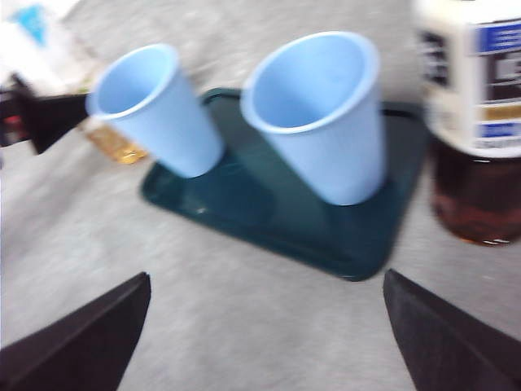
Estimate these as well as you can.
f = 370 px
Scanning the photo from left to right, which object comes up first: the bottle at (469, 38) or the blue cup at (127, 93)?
the blue cup
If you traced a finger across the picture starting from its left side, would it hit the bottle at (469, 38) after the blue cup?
yes
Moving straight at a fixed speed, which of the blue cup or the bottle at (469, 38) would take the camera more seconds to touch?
the blue cup
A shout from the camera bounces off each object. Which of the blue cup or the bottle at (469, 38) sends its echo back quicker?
the bottle
